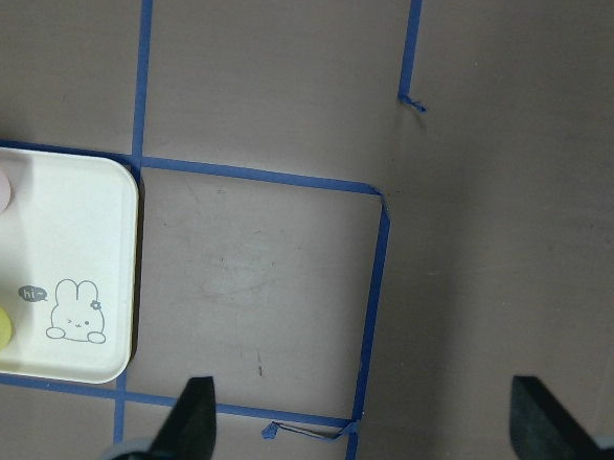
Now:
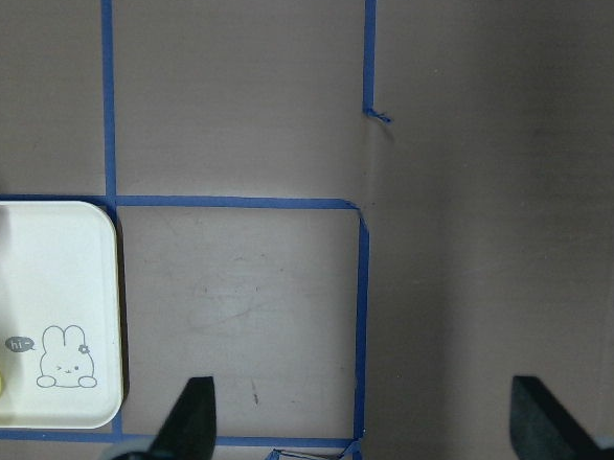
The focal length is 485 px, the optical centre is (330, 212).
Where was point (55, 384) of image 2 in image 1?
[64, 336]
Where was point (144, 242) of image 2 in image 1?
[166, 205]
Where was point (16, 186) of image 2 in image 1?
[42, 136]
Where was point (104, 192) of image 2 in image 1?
[129, 152]
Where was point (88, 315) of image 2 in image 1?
[103, 272]
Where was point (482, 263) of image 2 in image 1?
[499, 262]
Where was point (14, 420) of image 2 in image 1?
[20, 367]
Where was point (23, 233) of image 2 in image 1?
[45, 184]
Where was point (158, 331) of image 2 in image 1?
[170, 295]
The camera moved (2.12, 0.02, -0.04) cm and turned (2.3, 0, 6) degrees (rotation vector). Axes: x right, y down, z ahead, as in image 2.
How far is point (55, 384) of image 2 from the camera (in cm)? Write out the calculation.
Same point in image 1: (64, 336)
Lens distortion: small
With the camera's turn undone = (64, 336) rotated by (-2.3, 0, -6) degrees = (76, 385)
Shift in x = 76 - 55 = 21 px
Pixels from centre = 76 - 330 = -254 px
Depth = (focal length * move right - pixels from centre * move ahead) / shift = (485 * 2.12 - (-254) * (-0.04)) / 21 = (1028.2 - 10.16) / 21 = 1018.04 / 21 = 48.5 cm
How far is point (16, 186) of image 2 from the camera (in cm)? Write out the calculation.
Same point in image 1: (42, 136)
Lens distortion: small
With the camera's turn undone = (42, 136) rotated by (-2.3, 0, -6) degrees = (38, 186)
Shift in x = 38 - 16 = 22 px
Pixels from centre = 38 - 330 = -292 px
Depth = (focal length * move right - pixels from centre * move ahead) / shift = (485 * 2.12 - (-292) * (-0.04)) / 22 = (1028.2 - 11.68) / 22 = 1016.52 / 22 = 46.2 cm
